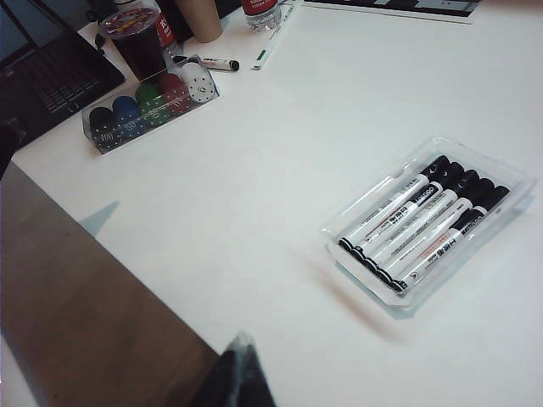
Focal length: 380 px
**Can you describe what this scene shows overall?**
A white tabletop holds a clear plastic tray of black-capped markers and a clear rack of colored chips. Drinks and a black device with keys sit toward the upper left. A brown floor shows past the table's edge.

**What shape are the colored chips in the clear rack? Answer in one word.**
Round

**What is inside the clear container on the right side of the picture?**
It holds white markers with black caps.

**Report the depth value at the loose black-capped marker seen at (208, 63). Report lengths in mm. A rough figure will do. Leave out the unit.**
659

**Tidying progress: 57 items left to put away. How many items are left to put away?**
There are 57 items left to put away.

